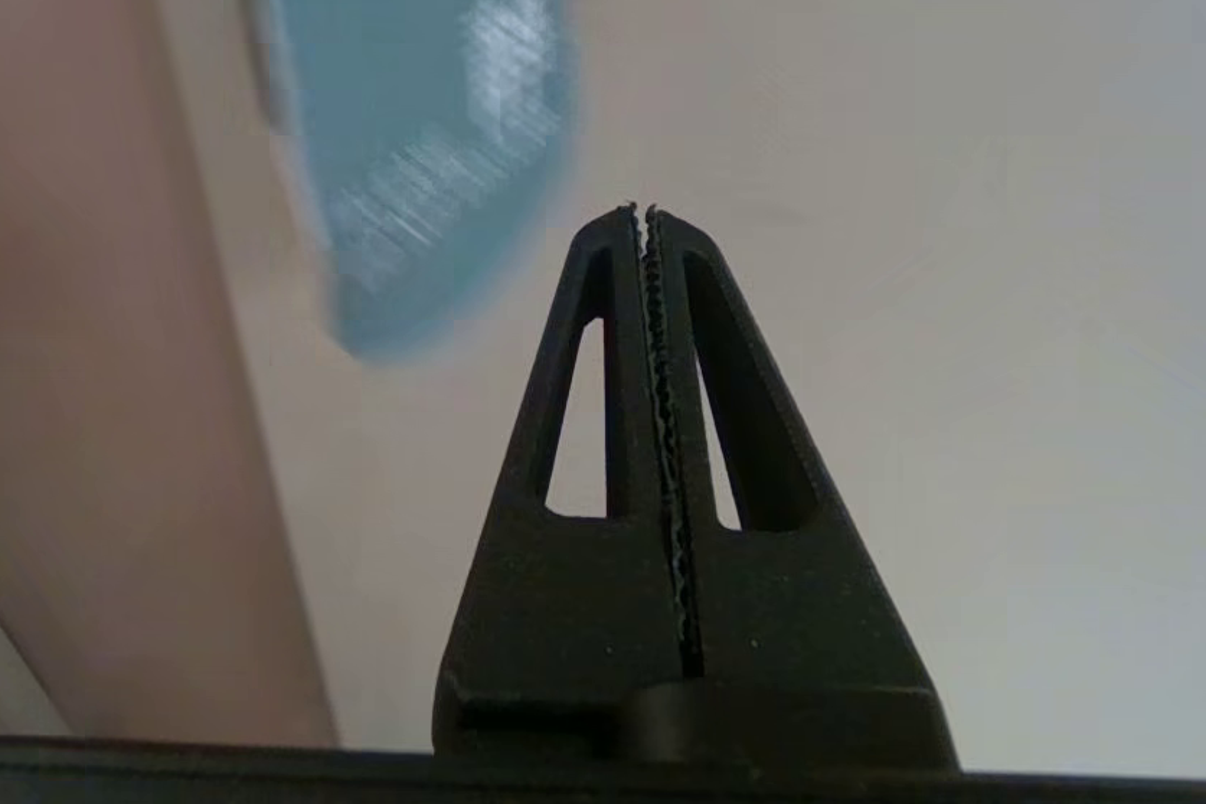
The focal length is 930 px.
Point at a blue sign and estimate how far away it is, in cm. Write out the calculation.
Position in the image: (417, 55)
Endpoints: (261, 63), (569, 59)
Size in pixels = sqrt((569 - 261)**2 + (63 - 59)**2) = 308 px
Physical size ~ 8.1 cm
Distance = focal length * physical size / size in pixels = 930 * 8.1 / 308 = 24.5 cm
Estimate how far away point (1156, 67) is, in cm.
20.6
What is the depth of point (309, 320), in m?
0.31
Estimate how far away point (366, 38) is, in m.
0.23
